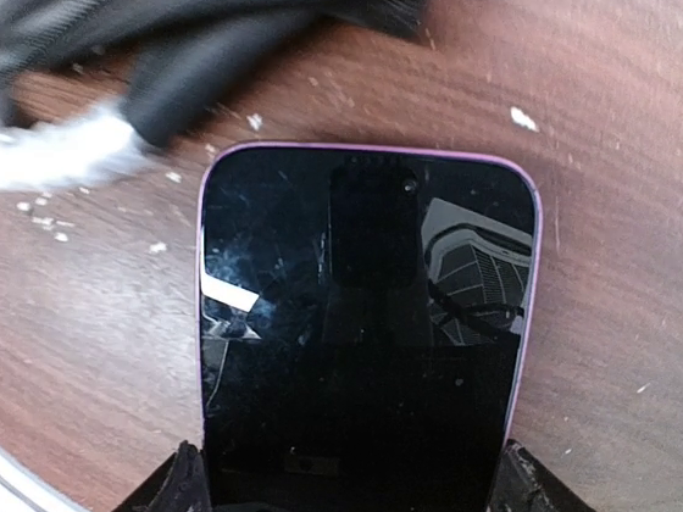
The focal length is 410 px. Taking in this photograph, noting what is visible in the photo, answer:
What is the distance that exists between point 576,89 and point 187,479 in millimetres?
148

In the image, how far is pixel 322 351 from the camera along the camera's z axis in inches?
3.35

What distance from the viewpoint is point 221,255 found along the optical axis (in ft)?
0.276

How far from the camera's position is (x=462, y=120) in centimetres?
10.7

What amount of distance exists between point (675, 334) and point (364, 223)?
0.369ft

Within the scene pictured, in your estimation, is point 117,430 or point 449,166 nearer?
point 449,166

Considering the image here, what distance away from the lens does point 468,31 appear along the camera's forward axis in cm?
10.6

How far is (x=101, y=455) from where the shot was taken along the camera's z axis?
117 mm

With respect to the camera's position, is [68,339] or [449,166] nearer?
[449,166]

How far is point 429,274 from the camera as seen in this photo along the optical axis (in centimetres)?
8.2

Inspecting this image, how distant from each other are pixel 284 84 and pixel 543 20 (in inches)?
3.29

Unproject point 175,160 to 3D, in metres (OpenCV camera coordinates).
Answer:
(-0.049, -0.028, 0.113)

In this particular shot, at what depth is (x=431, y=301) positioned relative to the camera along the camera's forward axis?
8.3 centimetres

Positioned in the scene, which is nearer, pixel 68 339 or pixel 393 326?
pixel 393 326

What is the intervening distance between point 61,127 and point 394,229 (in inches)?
4.60

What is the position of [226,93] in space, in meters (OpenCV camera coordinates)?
(-0.033, -0.047, 0.111)

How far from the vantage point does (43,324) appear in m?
0.117

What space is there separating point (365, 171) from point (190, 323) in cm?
6.9

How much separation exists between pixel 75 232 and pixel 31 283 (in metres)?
0.029

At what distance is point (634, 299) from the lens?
10.5 centimetres

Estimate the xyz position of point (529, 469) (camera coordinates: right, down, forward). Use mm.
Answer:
(39, 45, 73)
